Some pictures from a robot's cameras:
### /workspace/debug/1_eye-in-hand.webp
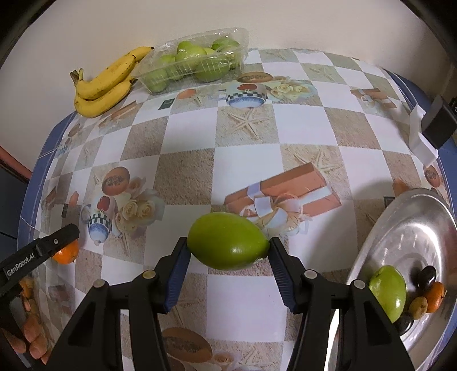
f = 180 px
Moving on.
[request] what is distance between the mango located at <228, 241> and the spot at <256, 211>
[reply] 2.2 inches.
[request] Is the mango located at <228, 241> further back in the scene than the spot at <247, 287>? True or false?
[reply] False.
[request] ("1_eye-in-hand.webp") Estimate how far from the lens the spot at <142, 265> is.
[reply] 5.8 inches.
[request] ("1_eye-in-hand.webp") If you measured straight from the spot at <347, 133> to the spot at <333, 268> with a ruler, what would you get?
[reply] 5.7 inches.
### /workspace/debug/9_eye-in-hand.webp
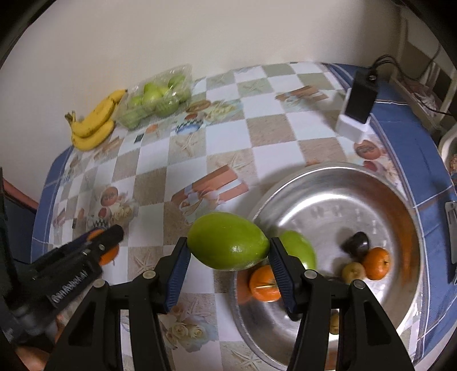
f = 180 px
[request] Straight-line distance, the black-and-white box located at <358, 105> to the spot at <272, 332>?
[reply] 11.4 inches.
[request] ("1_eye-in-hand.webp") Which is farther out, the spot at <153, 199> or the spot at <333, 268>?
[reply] The spot at <153, 199>.
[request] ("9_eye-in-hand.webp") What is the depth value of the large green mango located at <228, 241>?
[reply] 3.8 inches.
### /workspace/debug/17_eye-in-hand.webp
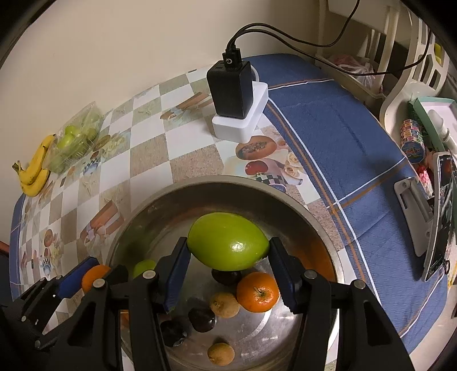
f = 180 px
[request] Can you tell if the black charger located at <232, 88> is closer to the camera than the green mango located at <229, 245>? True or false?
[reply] False.
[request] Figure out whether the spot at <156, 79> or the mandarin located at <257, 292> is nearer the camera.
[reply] The mandarin located at <257, 292>.
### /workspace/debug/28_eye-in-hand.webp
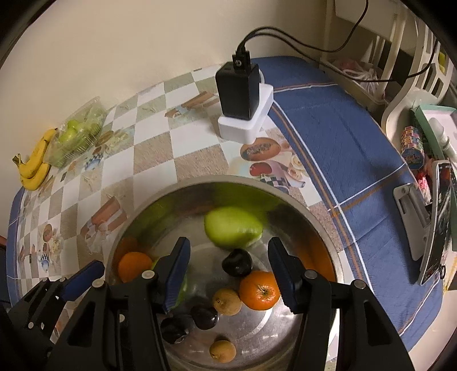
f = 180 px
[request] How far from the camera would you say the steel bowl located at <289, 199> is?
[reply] 5.9 inches.
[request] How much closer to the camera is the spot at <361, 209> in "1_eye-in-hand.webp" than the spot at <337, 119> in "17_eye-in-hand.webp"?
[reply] 3.5 inches.
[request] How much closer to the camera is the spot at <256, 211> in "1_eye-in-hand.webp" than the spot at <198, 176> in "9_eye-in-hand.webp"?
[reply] 3.6 inches.
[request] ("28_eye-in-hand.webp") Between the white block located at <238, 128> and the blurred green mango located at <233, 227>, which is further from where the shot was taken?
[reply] The white block.
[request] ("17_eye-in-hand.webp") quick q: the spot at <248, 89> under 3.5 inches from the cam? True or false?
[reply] False.
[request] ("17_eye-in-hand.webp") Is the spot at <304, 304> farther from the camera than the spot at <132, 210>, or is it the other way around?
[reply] The spot at <132, 210>.
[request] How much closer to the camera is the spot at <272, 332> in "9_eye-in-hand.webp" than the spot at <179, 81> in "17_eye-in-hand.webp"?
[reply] 6.7 inches.
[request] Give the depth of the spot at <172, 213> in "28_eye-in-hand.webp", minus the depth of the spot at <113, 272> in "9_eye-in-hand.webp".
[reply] -1.3 inches.
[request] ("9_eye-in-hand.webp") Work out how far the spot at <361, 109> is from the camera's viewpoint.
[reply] 6.4 inches.
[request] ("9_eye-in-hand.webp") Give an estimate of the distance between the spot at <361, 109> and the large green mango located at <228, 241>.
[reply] 9.3 inches.
